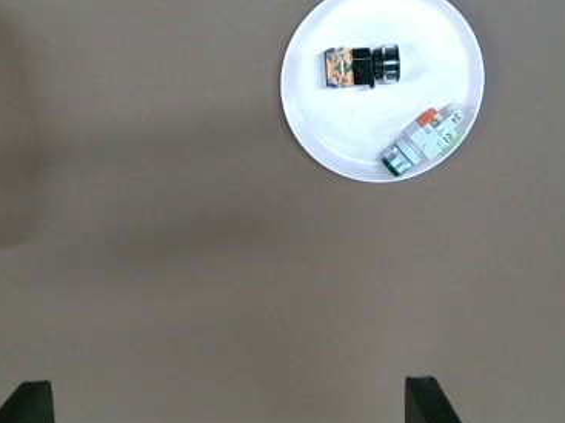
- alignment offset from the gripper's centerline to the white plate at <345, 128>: right: 8.9 centimetres; up: 5.5 centimetres
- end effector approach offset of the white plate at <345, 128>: 41.8 centimetres
